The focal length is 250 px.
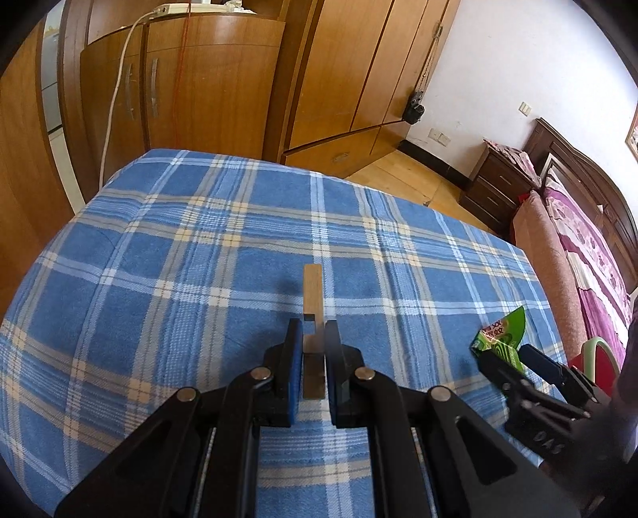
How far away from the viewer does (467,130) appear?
1464 mm

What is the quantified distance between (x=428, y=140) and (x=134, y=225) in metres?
2.156

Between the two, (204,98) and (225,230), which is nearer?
(225,230)

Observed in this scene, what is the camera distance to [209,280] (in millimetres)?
145

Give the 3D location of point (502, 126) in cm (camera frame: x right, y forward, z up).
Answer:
(143.4, 125.2, 106.3)

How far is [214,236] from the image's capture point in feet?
0.551

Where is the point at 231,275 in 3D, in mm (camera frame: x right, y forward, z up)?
(-55, 152, -7)

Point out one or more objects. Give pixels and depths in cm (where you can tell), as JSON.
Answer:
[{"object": "blue plaid cloth", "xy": [199, 247], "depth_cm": 15.8}, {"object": "bed", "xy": [586, 255]}, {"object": "white cable", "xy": [111, 108]}, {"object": "dark nightstand", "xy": [495, 187], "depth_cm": 131.8}, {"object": "low wooden cabinet", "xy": [187, 87], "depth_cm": 38.6}]

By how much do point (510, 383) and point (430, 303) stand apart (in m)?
0.091

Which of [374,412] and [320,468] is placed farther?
[320,468]

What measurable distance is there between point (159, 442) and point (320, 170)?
1021mm

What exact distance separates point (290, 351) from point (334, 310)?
6.8 centimetres

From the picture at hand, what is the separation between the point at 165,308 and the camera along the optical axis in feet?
0.410

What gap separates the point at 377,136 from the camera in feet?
4.112

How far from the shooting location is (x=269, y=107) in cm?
59.0

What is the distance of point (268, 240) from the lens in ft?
0.581

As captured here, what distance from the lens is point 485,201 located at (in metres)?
1.414

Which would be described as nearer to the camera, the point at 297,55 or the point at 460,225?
the point at 460,225
